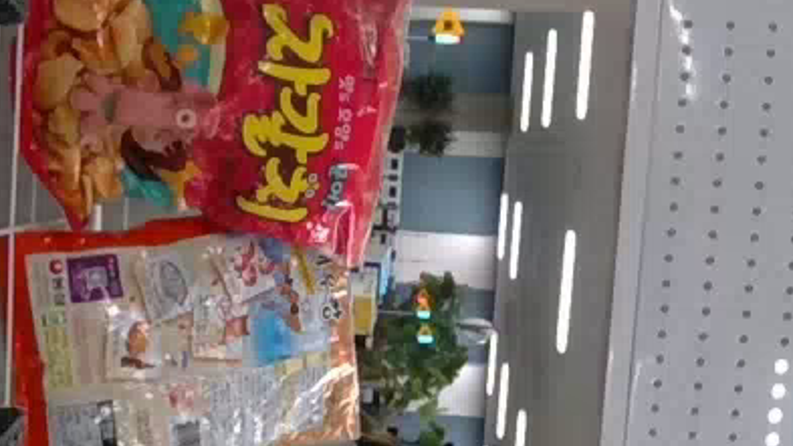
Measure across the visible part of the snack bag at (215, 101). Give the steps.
Real size: about 21.0 cm
Opposite edges: (22, 74), (389, 127)
Apparent size = sqrt((389 - 22)^2 + (127 - 74)^2) = 371 px
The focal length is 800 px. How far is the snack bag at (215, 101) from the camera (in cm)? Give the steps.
Distance = focal length * real size / apparent size = 800 * 21.0 / 371 = 45.3 cm
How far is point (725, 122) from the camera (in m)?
0.487
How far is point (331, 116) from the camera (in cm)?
45.3
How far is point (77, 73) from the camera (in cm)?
42.9
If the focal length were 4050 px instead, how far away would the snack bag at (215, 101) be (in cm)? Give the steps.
Distance = focal length * real size / apparent size = 4050 * 21.0 / 371 = 229.2 cm
